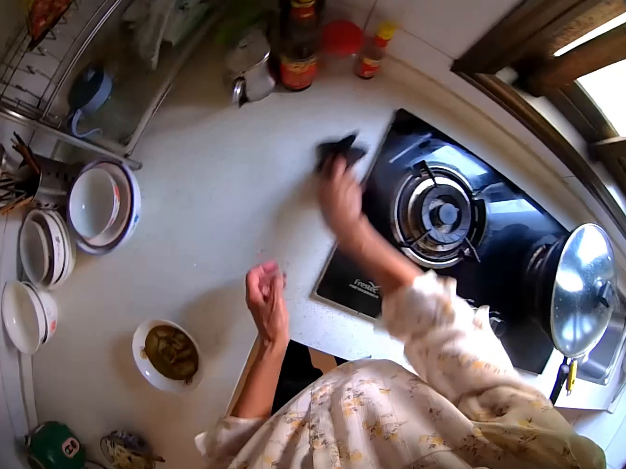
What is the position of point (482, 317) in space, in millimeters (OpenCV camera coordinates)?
(211, 104, 311)

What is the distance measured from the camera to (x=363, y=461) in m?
0.19

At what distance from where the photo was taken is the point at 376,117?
54.4 cm

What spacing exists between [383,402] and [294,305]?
30.2cm

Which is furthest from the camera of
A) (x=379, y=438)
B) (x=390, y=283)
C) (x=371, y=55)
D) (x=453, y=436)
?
(x=371, y=55)

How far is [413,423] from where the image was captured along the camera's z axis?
0.680 ft

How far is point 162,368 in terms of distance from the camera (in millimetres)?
487

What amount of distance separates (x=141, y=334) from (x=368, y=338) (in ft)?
1.50

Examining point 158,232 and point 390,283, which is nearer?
point 390,283

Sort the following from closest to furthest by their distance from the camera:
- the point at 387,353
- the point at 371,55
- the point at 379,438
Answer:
the point at 379,438, the point at 371,55, the point at 387,353

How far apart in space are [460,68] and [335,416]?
57.3cm

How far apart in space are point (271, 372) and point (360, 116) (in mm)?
484

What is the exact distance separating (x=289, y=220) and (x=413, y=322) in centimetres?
28.6

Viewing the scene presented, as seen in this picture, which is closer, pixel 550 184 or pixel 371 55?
pixel 371 55

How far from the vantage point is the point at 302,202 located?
52.4 centimetres

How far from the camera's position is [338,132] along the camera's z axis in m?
0.54

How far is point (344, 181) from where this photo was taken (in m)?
0.47

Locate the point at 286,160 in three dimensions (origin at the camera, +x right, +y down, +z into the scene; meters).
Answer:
(-0.049, -0.135, 0.522)

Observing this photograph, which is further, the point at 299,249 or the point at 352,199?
the point at 299,249

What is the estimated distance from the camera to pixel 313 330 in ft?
1.76

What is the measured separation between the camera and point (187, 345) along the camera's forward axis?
0.48m

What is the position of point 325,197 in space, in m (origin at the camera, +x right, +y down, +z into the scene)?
(0.019, -0.059, 0.464)

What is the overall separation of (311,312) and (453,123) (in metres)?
0.50
